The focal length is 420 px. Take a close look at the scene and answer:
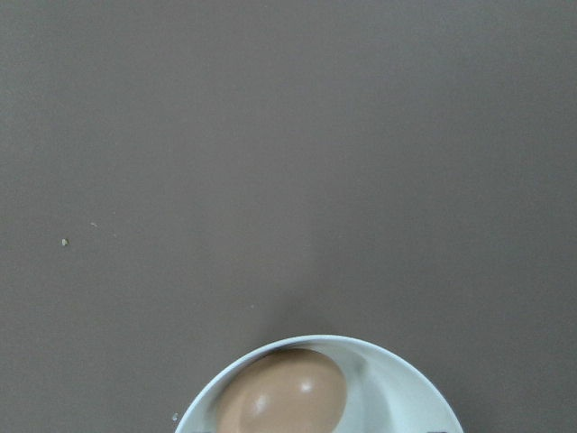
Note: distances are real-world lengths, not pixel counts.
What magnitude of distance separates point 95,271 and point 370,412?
153 millimetres

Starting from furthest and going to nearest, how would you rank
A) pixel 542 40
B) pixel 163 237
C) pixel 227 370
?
pixel 542 40
pixel 163 237
pixel 227 370

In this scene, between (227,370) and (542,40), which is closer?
(227,370)

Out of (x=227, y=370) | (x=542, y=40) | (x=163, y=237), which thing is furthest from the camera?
(x=542, y=40)

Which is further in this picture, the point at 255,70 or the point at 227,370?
the point at 255,70

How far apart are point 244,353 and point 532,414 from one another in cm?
14.9

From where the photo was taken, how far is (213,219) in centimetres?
21.5

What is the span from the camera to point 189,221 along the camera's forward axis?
0.215 m

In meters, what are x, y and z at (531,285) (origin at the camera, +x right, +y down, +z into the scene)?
(0.127, 0.035, 0.219)

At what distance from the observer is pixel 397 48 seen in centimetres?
23.1

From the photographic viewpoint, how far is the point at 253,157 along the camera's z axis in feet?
0.722

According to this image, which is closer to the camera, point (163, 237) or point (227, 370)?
point (227, 370)

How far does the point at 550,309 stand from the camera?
0.715ft

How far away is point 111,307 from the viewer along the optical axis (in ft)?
0.684

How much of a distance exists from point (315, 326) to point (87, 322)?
4.47 inches

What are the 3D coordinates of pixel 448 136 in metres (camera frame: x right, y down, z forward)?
(0.086, -0.044, 0.226)

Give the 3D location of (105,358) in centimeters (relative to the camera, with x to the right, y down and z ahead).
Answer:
(-9.0, 6.8, 20.5)

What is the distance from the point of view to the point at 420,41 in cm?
23.2

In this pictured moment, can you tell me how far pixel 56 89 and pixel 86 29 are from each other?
0.120 feet

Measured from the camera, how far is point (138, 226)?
0.213 meters

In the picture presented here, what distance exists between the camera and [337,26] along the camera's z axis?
230mm
